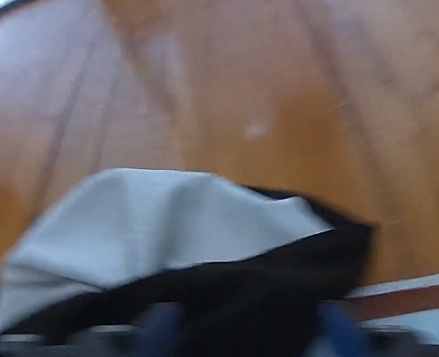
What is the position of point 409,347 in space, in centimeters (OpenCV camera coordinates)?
(4.1, 3.6, 7.9)

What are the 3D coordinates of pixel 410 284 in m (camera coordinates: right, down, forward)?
(0.119, 0.065, 0.236)

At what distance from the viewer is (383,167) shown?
1.020 feet

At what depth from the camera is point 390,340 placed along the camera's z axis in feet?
0.281

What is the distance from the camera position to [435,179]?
11.37 inches

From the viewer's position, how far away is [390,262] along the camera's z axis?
0.254m

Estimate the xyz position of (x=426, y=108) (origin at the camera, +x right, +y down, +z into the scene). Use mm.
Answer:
(184, -66, 340)

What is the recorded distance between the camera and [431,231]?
26.1 centimetres

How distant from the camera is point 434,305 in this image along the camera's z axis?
221 mm

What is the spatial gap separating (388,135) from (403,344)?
0.280 m

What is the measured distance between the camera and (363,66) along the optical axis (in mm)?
407

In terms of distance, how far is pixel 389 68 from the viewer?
0.392m

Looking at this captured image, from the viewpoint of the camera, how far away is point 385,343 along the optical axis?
0.276 feet
